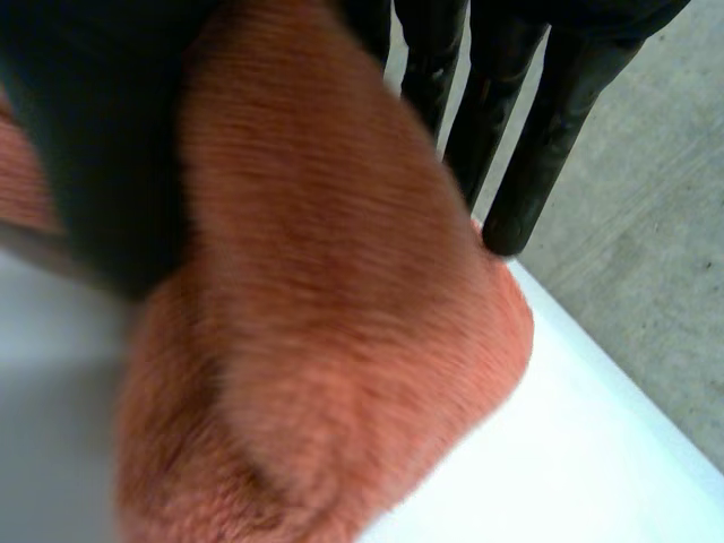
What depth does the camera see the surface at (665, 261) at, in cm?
53.0 centimeters
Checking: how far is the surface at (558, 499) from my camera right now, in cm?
19.4 centimeters
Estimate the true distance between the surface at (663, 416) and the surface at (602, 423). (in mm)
260 millimeters
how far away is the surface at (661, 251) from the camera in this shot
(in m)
0.534 meters
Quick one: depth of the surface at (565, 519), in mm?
185 millimeters
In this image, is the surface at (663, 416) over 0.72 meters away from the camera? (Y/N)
N
